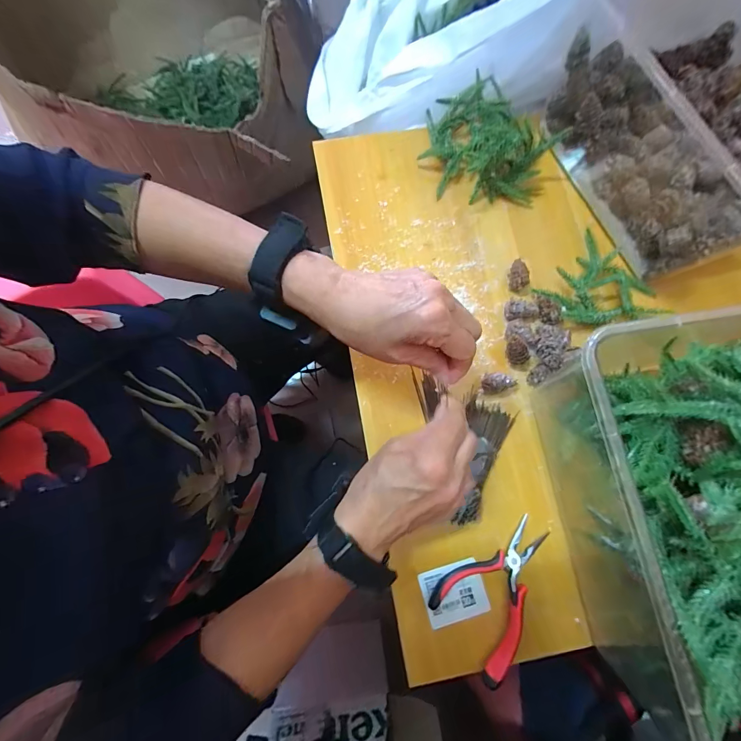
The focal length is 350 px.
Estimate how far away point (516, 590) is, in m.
0.315
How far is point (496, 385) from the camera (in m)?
0.355
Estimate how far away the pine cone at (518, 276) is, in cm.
39.0
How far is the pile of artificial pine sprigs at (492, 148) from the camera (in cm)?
40.5
